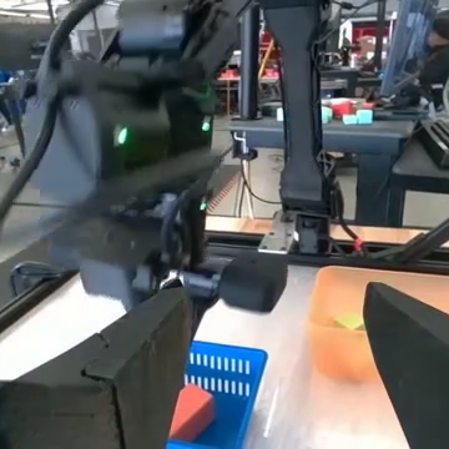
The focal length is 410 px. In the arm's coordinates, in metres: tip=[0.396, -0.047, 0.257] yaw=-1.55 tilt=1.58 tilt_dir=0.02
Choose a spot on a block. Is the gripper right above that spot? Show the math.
Block: at (193, 417)
Going straight down, the gripper lands: below the image
Gap right in the image ≈ -0.049 m
Gap up in the image ≈ 0.174 m
Image right, in the arm's axes = (cos(yaw), sin(yaw)) = (cos(-1.55), sin(-1.55)) = (0.021, -1.000)
Image up, in the arm's axes = (-sin(yaw), cos(yaw)) = (1.000, 0.021)
Move = gap right × image right + gap up × image up = -0.049 × (0.021, -1.000) + 0.174 × (1.000, 0.021) = (0.173, 0.053) m
Goal = tip + move = (0.396, -0.047) + (0.173, 0.053) = (0.569, 0.006) m
Distance to move = √(0.173² + 0.053²) = 0.181 m
Lined up (within 0.02 m)? 0.181 ≥ 0.02, so no
